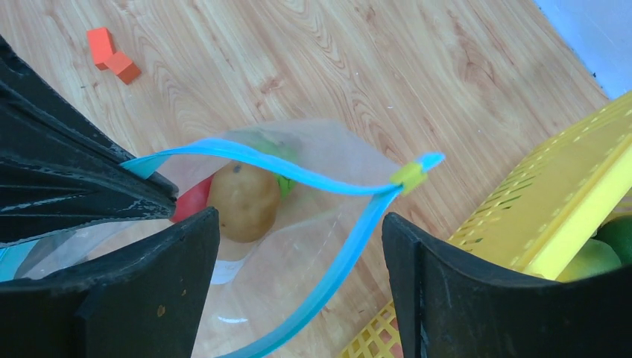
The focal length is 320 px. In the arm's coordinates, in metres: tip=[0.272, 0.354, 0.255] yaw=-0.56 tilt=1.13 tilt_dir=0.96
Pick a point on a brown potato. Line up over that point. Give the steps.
Brown potato: pixel (244, 194)
Where the gripper would land: (289, 242)
Offset right in the picture ≈ -0.042 m
Offset up in the picture ≈ 0.035 m
Picture right, in the arm's axes = (cos(yaw), sin(yaw)) = (cos(-0.56), sin(-0.56)) = (0.847, -0.531)
Picture up, in the arm's axes = (-sin(yaw), cos(yaw)) = (0.531, 0.847)
Move = offset right * picture right + offset up * picture up = -0.042 * (0.847, -0.531) + 0.035 * (0.531, 0.847) = (-0.017, 0.052) m
New position = tip + move = (0.272, 0.354) + (-0.017, 0.052) = (0.255, 0.406) m
Length of the move = sqrt((-0.017)^2 + 0.052^2) = 0.055 m
Lined up before moving (within 0.02 m)? 0.055 >= 0.02, so no
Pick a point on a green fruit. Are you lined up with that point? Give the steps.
Green fruit: pixel (595, 260)
Where the gripper would land: (289, 242)
Offset right in the picture ≈ 0.281 m
Offset up in the picture ≈ -0.022 m
Picture right, in the arm's axes = (cos(yaw), sin(yaw)) = (cos(-0.56), sin(-0.56)) = (0.847, -0.531)
Picture up, in the arm's axes = (-sin(yaw), cos(yaw)) = (0.531, 0.847)
Move = offset right * picture right + offset up * picture up = 0.281 * (0.847, -0.531) + (-0.022) * (0.531, 0.847) = (0.226, -0.168) m
New position = tip + move = (0.272, 0.354) + (0.226, -0.168) = (0.498, 0.186) m
Length of the move = sqrt(0.226^2 + (-0.168)^2) = 0.282 m
Lined up (within 0.02 m)? 0.282 >= 0.02, so no
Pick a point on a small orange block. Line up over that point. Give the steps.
Small orange block: pixel (119, 63)
Where the gripper would land: (289, 242)
Offset right in the picture ≈ -0.212 m
Offset up in the picture ≈ 0.210 m
Picture right, in the arm's axes = (cos(yaw), sin(yaw)) = (cos(-0.56), sin(-0.56)) = (0.847, -0.531)
Picture up, in the arm's axes = (-sin(yaw), cos(yaw)) = (0.531, 0.847)
Move = offset right * picture right + offset up * picture up = -0.212 * (0.847, -0.531) + 0.210 * (0.531, 0.847) = (-0.068, 0.290) m
New position = tip + move = (0.272, 0.354) + (-0.068, 0.290) = (0.204, 0.644) m
Length of the move = sqrt((-0.068)^2 + 0.290^2) = 0.298 m
Lined up before moving (within 0.02 m)? 0.298 >= 0.02, so no
